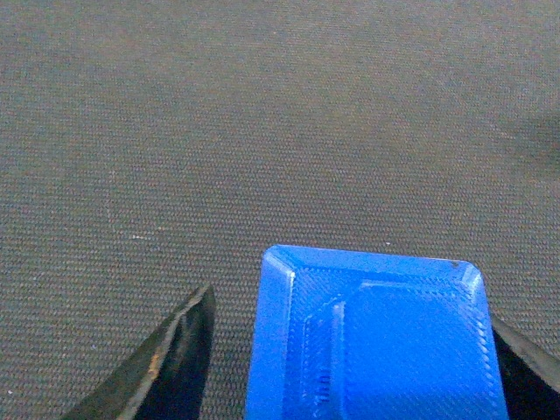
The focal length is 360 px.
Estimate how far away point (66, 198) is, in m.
0.155
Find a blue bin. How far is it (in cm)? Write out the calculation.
Location: (366, 336)
Edges: (255, 332), (491, 332)
Apparent size = 491 - 255 = 236 px
Physical size ≈ 4.5 cm
Depth = focal length * physical size / apparent size = 360 * 4.5 / 236 = 6.9 cm
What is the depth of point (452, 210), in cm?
15.9
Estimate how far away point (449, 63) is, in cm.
21.4
